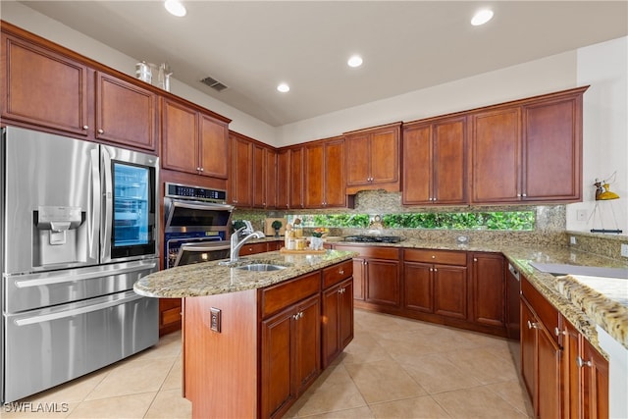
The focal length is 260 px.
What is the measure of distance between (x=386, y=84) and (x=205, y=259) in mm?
3294

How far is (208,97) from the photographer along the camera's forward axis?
3.89m

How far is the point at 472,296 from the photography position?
291 cm

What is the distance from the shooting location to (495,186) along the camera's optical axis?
3.02 metres

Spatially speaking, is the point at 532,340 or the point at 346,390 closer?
the point at 532,340

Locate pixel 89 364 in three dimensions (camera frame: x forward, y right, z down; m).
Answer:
(2.05, -1.77, 1.23)

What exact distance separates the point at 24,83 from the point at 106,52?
120 cm

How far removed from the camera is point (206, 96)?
12.7ft

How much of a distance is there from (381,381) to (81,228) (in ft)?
8.67

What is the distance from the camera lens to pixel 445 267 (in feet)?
10.0

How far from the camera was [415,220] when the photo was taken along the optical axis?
388 centimetres

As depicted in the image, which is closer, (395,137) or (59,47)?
(59,47)

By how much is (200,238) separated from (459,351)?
2979mm

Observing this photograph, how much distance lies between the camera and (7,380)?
5.65 ft

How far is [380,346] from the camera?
8.49 feet

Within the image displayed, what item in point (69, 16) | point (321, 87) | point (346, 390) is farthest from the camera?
point (321, 87)

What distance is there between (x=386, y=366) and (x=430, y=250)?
1473 millimetres

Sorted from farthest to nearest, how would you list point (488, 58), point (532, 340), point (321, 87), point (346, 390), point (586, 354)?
point (321, 87)
point (488, 58)
point (346, 390)
point (532, 340)
point (586, 354)

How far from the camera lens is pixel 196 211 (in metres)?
3.01

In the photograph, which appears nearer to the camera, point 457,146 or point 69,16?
point 69,16

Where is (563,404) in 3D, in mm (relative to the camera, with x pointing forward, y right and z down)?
(1088, 1046, 818)

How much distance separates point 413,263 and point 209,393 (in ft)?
8.45

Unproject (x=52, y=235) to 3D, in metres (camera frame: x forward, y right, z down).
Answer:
(1.91, -1.92, 0.19)
